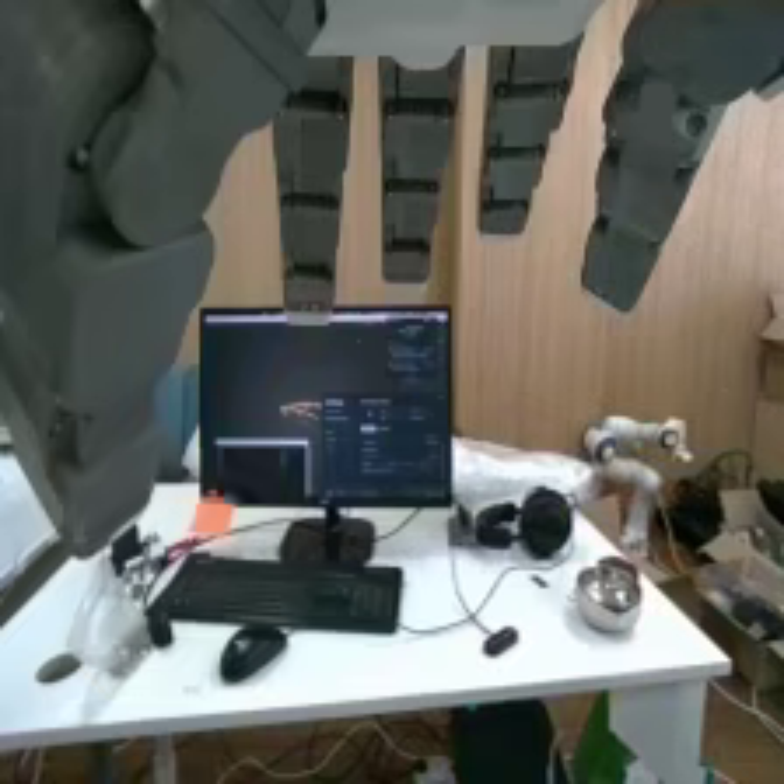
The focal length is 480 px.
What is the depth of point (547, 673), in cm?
73.4
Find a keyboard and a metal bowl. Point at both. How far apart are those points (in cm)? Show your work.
Keyboard: at (208, 589), depth ≈ 88.8 cm
Metal bowl: at (607, 593), depth ≈ 83.6 cm
Offset across the image ≈ 72.0 cm
Depth offset = 88.8 − 83.6 = 5.2 cm
Total distance = √(offset across the image² + depth offset²) = √(72.0² + 5.2²) = 72.2 cm
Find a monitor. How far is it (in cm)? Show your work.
Position in the image: (355, 411)
Edge pixels: (201, 434), (449, 434)
Apparent size = 449 − 201 = 248 px
Real size ≈ 53.3 cm
Distance from the camera = focal length × real size ÷ apparent size = 480 × 53.3 ÷ 248 = 103.2 cm
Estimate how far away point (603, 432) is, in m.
2.593
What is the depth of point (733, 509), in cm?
240.3
